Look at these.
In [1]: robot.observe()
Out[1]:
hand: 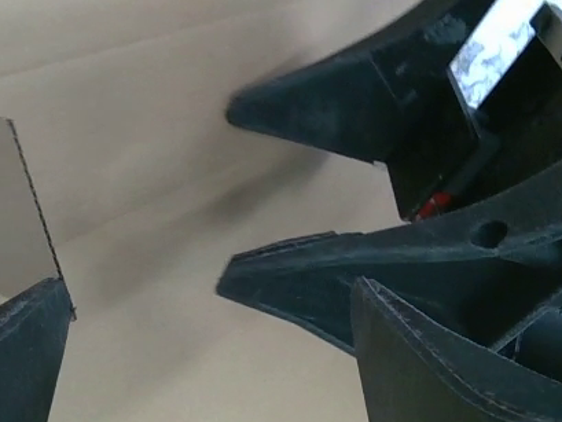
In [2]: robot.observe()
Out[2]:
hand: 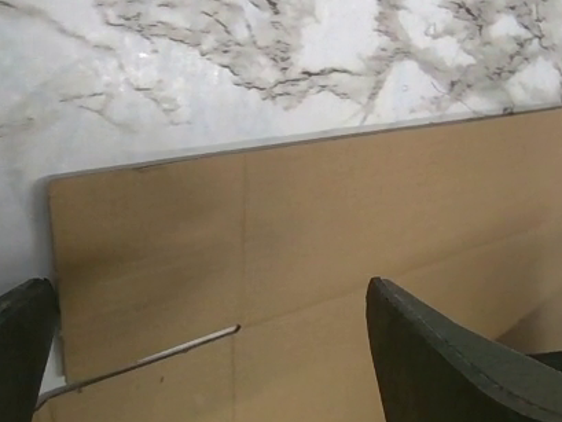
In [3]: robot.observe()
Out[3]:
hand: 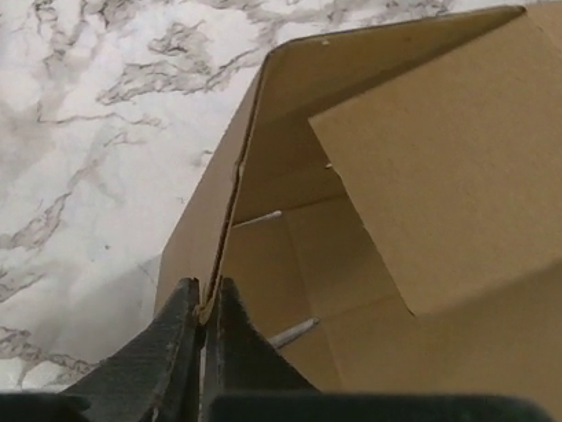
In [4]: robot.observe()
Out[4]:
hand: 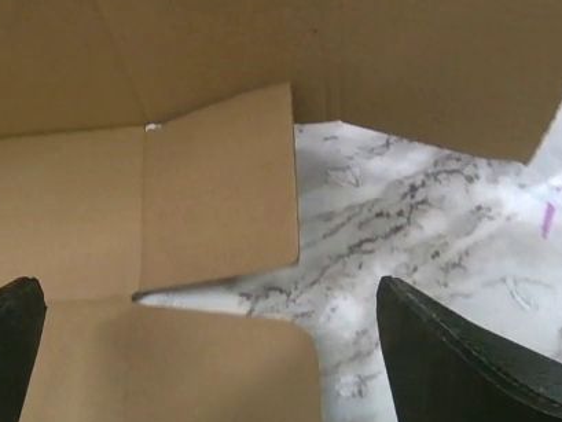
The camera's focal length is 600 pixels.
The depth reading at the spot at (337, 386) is 17.6 cm.
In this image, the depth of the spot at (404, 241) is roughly 19.3 cm.
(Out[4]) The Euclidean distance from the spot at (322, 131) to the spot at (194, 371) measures 9.2 cm.
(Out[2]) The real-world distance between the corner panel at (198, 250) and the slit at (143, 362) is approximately 3.6 cm.
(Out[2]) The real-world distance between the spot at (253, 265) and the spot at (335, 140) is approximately 5.1 cm.
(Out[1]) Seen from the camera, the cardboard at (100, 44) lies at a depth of 20.7 cm.
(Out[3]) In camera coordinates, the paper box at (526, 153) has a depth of 14.7 cm.
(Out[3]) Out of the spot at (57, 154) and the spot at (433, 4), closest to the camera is the spot at (57, 154).
